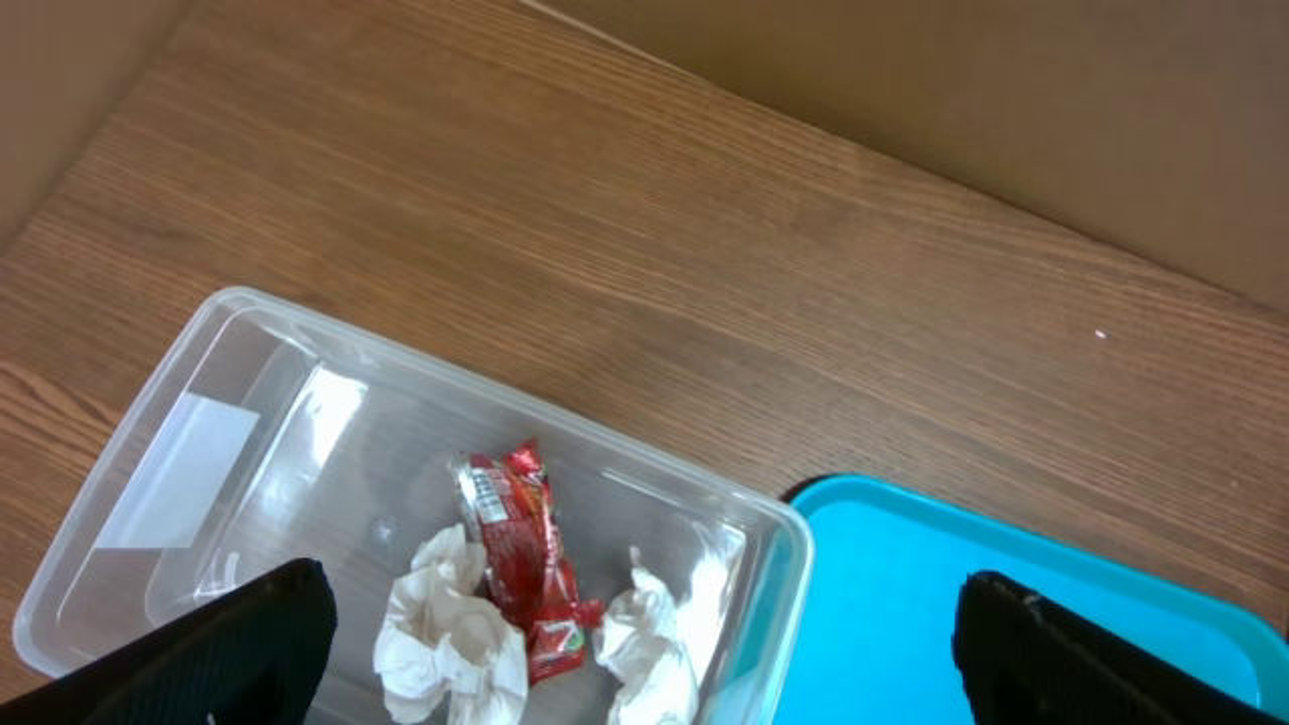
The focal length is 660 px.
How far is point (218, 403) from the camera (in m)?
0.345
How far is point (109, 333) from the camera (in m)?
0.423
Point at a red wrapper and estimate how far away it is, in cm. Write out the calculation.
Location: (508, 506)
Opposite edges: (487, 456), (573, 666)
Size in the image = √((573 - 487)² + (666 - 456)²) = 227 px
True size ≈ 12.1 cm
Distance = focal length · true size / size in the image = 660 · 12.1 / 227 = 35.2 cm
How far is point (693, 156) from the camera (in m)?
0.460
